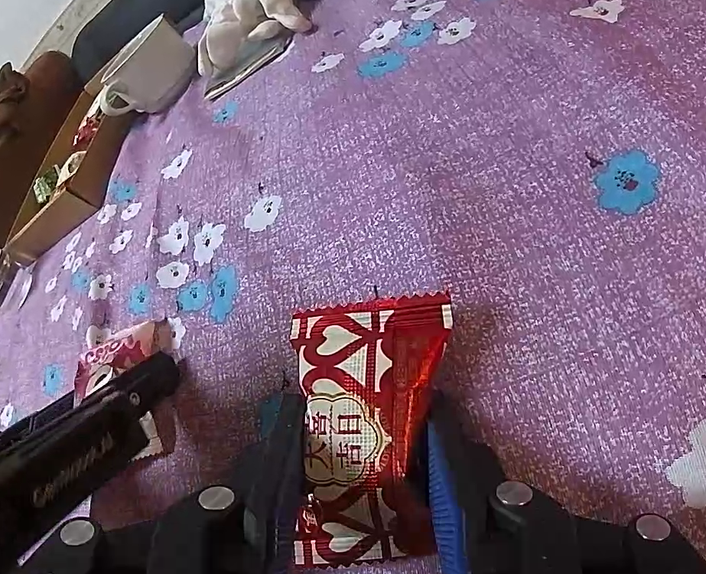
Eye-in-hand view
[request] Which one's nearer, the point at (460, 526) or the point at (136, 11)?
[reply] point at (460, 526)
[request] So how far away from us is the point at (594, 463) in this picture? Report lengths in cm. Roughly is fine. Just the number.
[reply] 10
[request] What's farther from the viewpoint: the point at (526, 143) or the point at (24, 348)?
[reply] point at (24, 348)
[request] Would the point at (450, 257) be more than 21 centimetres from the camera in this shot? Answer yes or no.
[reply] No.
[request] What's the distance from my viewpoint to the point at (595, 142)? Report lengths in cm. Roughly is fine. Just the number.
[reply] 14
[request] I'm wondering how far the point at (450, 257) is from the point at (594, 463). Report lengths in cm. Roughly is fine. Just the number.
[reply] 8
